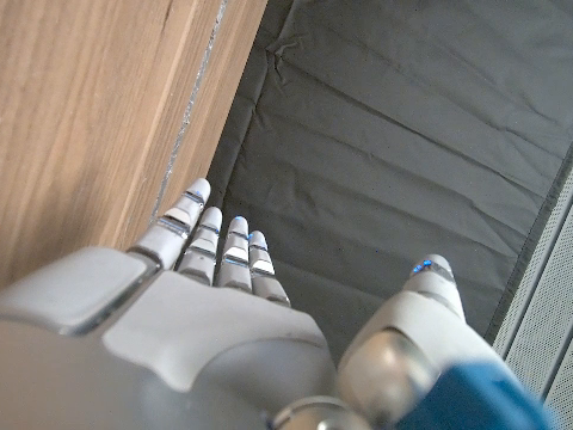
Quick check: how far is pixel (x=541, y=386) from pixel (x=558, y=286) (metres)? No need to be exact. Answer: distance from pixel (x=541, y=386) to pixel (x=558, y=286) is roughly 0.42 metres
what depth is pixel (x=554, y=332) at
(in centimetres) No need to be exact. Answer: The camera is separated from pixel (x=554, y=332) by 118 centimetres.
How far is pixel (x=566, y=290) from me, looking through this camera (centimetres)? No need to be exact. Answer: From where the picture was taken, pixel (x=566, y=290) is about 121 centimetres away.
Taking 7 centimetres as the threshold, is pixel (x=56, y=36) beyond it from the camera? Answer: yes
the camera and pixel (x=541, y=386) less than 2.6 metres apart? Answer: yes
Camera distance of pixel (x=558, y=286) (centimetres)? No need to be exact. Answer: Along the camera's viewing axis, pixel (x=558, y=286) is 124 centimetres out.
